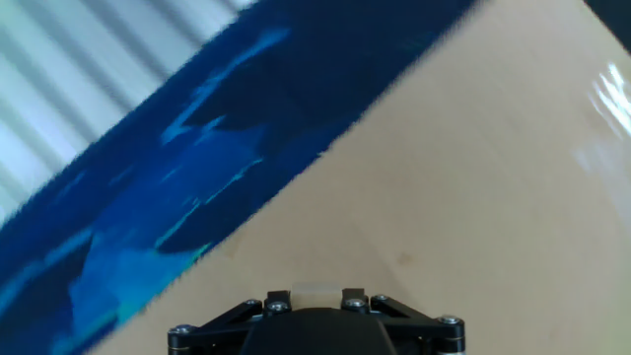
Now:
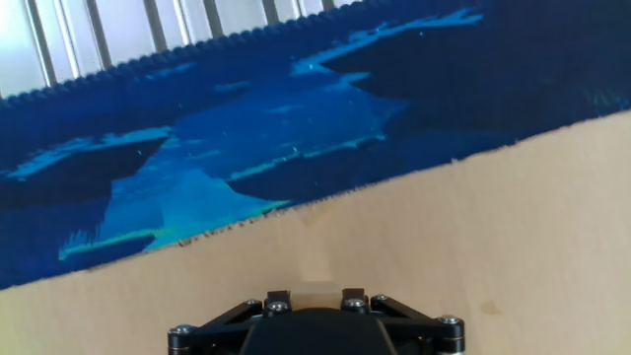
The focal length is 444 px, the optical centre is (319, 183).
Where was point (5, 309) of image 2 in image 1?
out of view
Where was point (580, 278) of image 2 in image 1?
[482, 246]
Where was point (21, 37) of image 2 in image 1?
out of view
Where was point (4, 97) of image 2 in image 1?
out of view
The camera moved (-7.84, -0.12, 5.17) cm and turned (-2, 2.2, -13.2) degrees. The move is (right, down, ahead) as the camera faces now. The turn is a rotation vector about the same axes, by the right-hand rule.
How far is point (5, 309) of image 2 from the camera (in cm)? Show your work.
Match in image 1: out of view, so can't triangulate
Depth ≈ 30.6 cm
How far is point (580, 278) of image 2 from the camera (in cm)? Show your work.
Match in image 1: (482, 246)
Lens distortion: small
With the camera's turn undone = (482, 246) rotated by (2, -2.2, 13.2) degrees = (446, 263)
Parallax in x = 446 - 580 = -134 px
Pixels from centre = 446 - 319 = 127 px
Depth = (focal length * move right - pixels from centre * move ahead) / parallax = (444 * (-7.84) - 127 * 5.17) / (-134) = (-3480.96 - 656.59) / (-134) = -4137.55 / (-134) = 30.9 cm
